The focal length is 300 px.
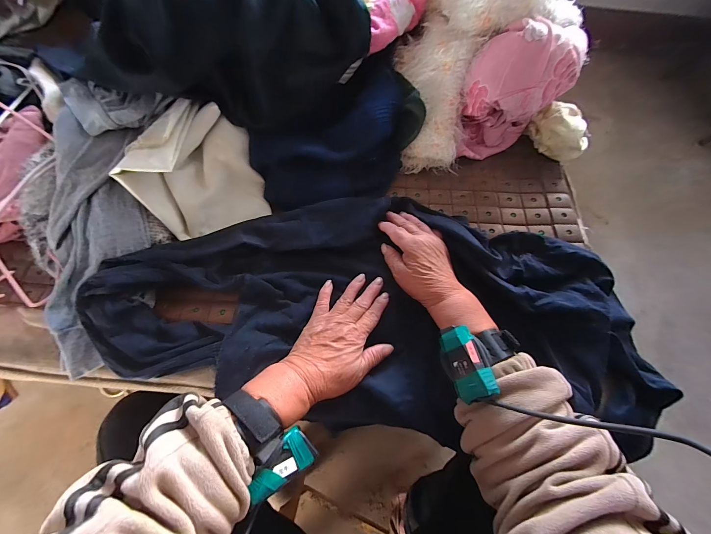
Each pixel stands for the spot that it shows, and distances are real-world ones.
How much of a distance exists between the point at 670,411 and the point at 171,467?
1.467m

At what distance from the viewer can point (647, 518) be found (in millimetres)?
227

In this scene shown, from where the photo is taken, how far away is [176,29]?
0.363 meters

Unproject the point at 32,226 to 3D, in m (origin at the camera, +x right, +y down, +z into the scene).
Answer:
(-0.424, -0.053, 0.393)

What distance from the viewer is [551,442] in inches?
10.55

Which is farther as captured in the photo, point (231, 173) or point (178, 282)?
point (231, 173)

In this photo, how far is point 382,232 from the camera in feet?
1.427

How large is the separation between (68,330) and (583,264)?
0.654m

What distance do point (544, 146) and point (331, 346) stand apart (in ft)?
1.550

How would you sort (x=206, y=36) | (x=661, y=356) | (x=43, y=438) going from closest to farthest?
(x=206, y=36) < (x=43, y=438) < (x=661, y=356)

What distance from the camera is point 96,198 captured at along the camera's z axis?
39.3cm

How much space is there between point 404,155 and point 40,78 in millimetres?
607

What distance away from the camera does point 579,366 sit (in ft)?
1.175

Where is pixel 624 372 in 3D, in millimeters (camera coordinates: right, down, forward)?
(318, 125, 354)

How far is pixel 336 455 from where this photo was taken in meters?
0.871

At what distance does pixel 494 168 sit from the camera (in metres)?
0.509

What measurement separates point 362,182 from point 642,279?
1.099m

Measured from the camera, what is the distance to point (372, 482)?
2.743ft

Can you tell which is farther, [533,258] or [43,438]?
[43,438]

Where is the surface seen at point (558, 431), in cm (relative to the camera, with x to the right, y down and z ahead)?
(18.5, 15.0, 27.2)

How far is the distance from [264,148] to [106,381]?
37.2 centimetres

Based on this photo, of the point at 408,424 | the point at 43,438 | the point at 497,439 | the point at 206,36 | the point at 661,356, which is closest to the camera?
the point at 497,439

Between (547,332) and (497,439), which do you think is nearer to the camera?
(497,439)
